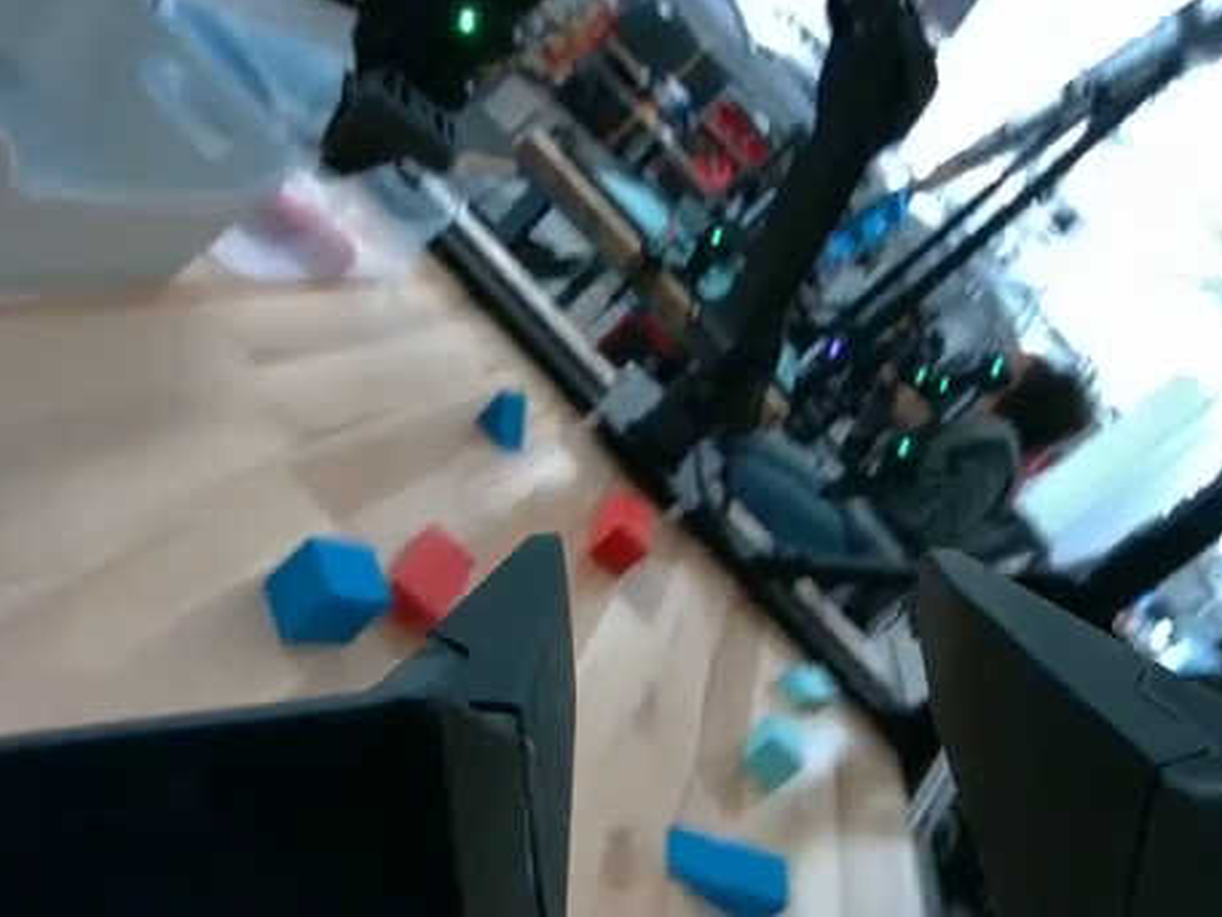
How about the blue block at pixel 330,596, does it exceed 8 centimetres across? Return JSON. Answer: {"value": false}
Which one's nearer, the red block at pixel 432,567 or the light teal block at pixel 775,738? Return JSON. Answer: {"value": "red block"}
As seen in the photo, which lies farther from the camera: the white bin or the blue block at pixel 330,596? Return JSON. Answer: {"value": "white bin"}
